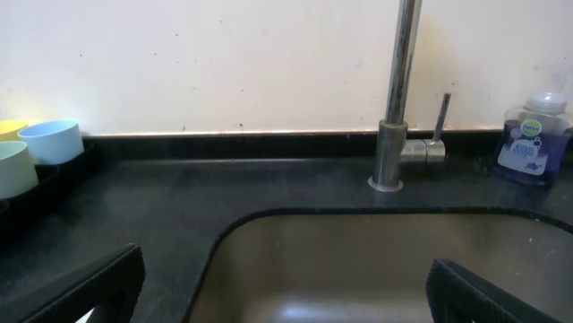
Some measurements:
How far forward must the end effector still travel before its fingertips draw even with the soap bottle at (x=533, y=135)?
Approximately 29.2 centimetres.
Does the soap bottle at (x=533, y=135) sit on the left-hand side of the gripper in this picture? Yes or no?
No.
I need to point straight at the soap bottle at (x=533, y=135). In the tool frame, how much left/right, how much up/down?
Right 32.1 centimetres, down 7.1 centimetres.
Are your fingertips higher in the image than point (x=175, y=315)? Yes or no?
Yes.
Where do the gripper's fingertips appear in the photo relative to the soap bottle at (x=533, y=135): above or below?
Below.
